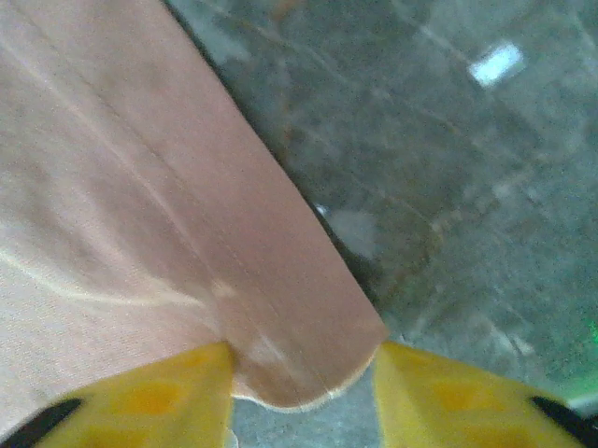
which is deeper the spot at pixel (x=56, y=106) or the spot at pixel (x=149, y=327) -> spot at pixel (x=149, y=327)
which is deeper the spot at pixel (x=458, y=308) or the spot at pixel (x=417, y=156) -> spot at pixel (x=458, y=308)
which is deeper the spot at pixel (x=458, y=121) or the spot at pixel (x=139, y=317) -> spot at pixel (x=139, y=317)
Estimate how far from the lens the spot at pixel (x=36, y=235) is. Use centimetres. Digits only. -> 8.2
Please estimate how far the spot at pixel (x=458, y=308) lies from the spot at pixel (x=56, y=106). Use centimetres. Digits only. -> 10.1
